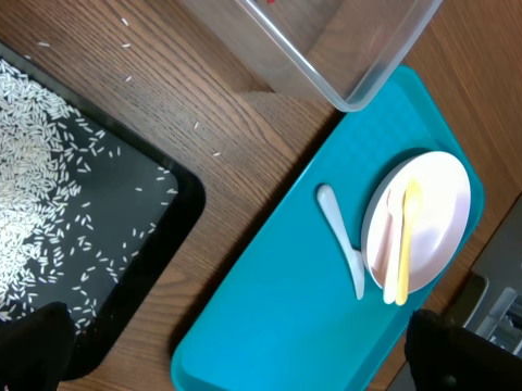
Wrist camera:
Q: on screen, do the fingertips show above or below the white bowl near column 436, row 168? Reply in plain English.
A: The fingertips appear below the white bowl near column 436, row 168 in the image.
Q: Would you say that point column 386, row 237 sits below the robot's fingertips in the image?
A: No.
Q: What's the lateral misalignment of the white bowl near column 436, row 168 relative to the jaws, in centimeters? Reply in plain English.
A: Roughly 24.0 cm to the right.
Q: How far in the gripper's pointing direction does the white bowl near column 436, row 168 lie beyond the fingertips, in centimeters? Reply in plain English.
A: Still 33.2 cm.
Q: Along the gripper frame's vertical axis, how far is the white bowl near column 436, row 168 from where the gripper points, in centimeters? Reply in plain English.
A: You'd move 8.7 cm down.
